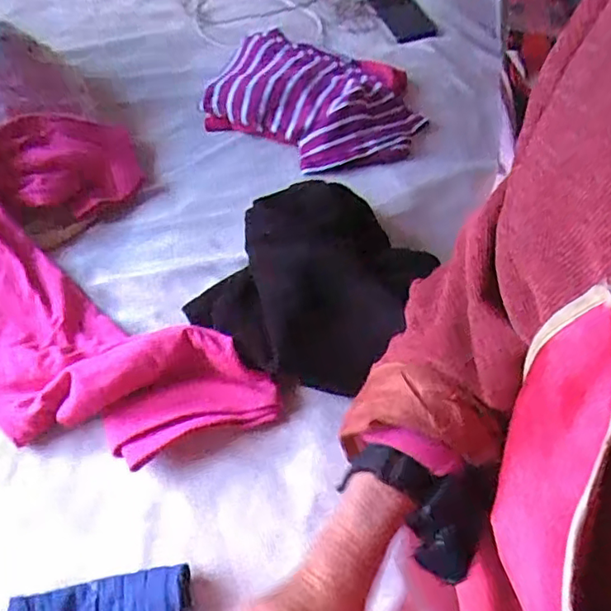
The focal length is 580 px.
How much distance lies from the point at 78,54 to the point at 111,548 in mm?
882

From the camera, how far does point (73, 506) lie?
1.807 ft

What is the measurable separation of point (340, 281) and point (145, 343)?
0.686 ft

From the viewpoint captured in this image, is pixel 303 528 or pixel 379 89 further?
pixel 379 89

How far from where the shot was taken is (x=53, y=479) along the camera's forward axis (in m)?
0.565

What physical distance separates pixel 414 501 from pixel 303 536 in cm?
19.0

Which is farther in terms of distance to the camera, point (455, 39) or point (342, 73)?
point (455, 39)

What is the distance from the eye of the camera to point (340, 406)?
0.579m

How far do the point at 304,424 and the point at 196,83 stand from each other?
0.637 m

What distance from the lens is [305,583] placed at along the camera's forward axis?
1.058 ft

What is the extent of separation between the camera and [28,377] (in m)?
0.593

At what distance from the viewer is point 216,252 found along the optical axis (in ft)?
2.420

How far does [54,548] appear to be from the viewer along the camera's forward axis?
1.732 ft

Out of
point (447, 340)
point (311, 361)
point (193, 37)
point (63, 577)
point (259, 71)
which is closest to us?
point (447, 340)

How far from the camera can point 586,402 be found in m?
0.213

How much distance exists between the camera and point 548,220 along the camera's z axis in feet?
0.747

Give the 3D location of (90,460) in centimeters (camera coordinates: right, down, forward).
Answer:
(-21.2, 15.2, 56.7)

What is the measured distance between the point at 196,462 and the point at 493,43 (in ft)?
3.256

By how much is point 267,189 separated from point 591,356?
67.6cm

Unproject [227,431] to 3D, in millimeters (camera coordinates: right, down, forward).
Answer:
(-76, 122, 558)

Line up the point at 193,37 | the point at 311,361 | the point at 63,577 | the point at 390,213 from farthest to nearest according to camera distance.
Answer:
the point at 193,37
the point at 390,213
the point at 311,361
the point at 63,577

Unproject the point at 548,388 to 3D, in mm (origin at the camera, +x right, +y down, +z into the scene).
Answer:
(103, 35, 243)

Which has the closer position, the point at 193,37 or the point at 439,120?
the point at 439,120
